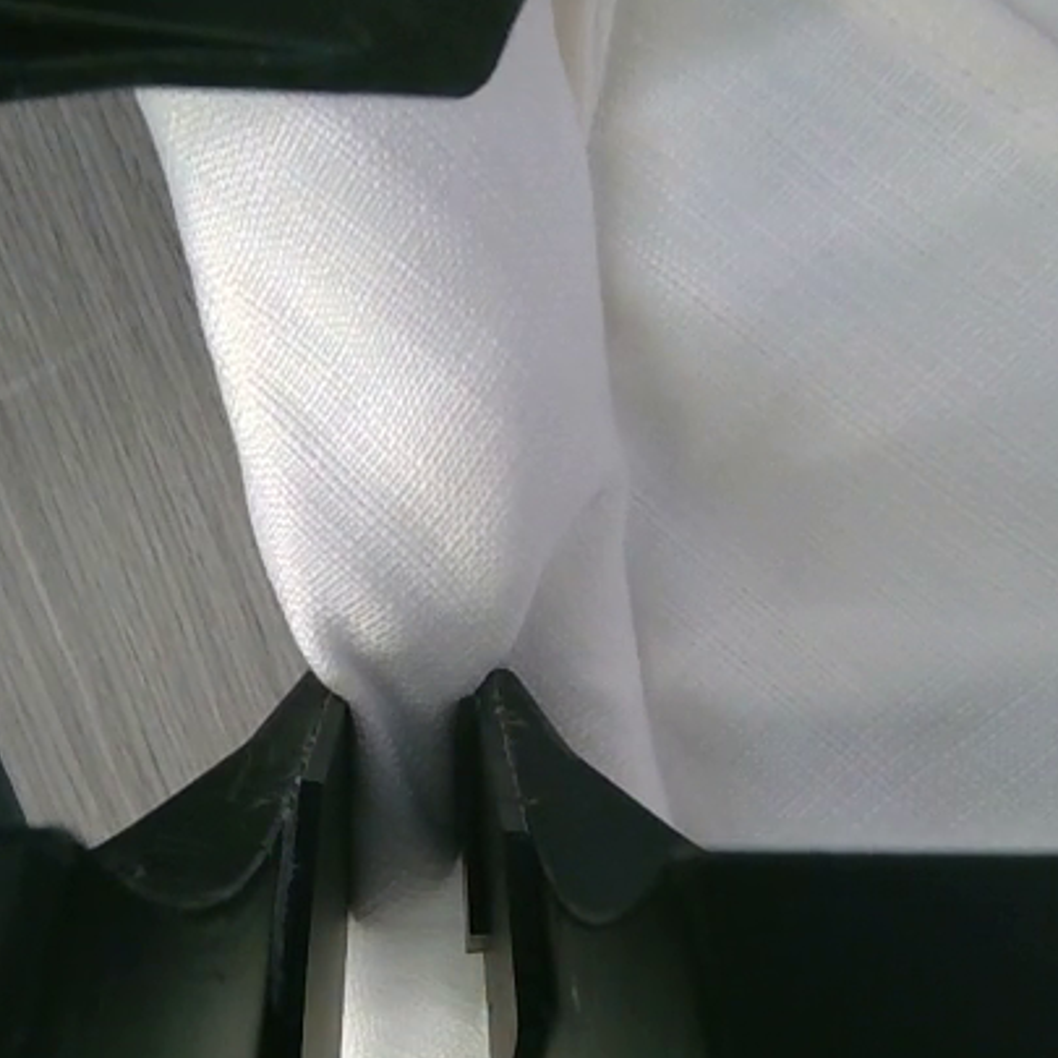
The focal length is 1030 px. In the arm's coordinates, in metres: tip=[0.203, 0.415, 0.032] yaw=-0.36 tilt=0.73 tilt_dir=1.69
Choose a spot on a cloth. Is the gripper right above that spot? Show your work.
Cloth: pixel (774, 372)
Spot straight below the gripper: (456, 657)
Offset right in the image ≈ 0.045 m
Offset up in the image ≈ 0.047 m
Image right, in the arm's axes = (cos(yaw), sin(yaw)) = (cos(-0.36), sin(-0.36)) = (0.936, -0.352)
Image up, in the arm's axes = (-sin(yaw), cos(yaw)) = (0.352, 0.936)
Move = offset right × image right + offset up × image up = 0.045 × (0.936, -0.352) + 0.047 × (0.352, 0.936) = (0.059, 0.028) m
New position = tip + move = (0.203, 0.415) + (0.059, 0.028) = (0.262, 0.443) m
Distance to move = √(0.059² + 0.028²) = 0.065 m
Lined up (within 0.02 m)? 0.065 ≥ 0.02, so no
